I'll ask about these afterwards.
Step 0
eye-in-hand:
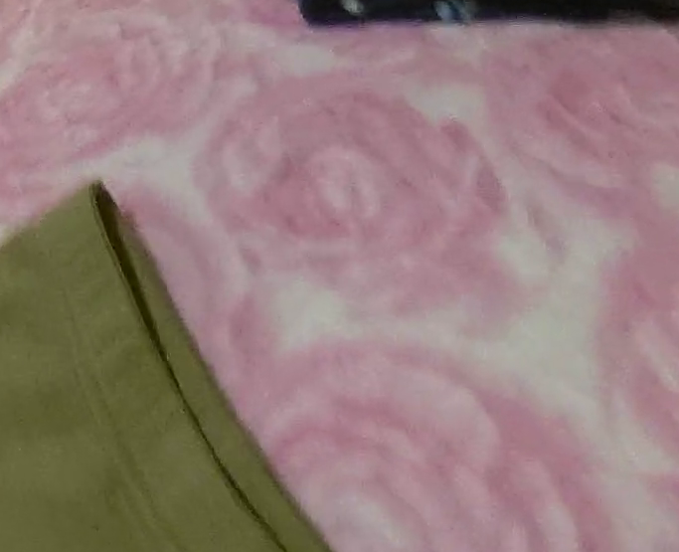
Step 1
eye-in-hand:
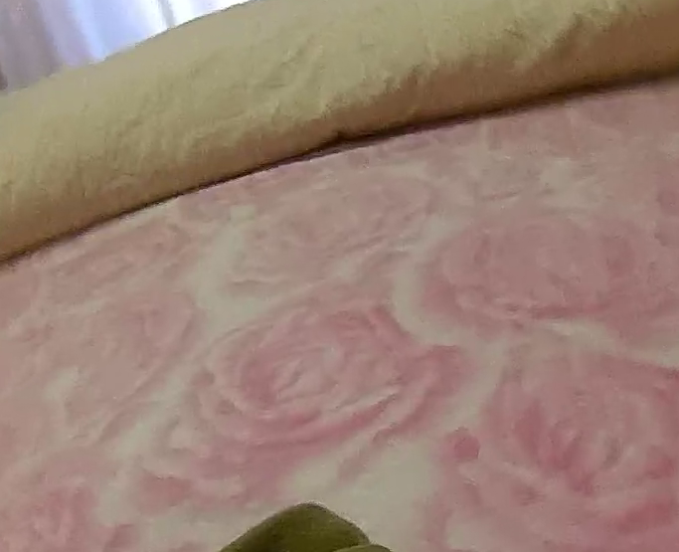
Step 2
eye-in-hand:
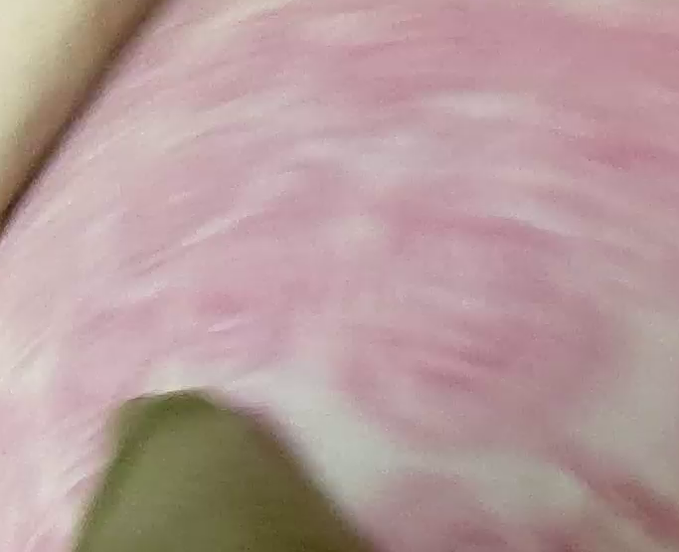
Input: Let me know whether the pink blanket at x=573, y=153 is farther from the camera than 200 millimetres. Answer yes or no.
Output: yes
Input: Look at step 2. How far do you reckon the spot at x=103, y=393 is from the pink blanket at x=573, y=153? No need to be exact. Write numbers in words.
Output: two hundred seventy-seven millimetres
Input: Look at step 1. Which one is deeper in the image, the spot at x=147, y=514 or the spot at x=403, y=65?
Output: the spot at x=403, y=65
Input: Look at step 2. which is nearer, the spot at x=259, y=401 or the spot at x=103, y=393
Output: the spot at x=259, y=401
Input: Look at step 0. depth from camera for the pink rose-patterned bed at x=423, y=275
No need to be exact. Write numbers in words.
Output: two hundred thirty-seven millimetres
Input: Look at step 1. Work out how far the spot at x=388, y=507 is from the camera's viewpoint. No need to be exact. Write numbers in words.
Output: one hundred eighty-two millimetres
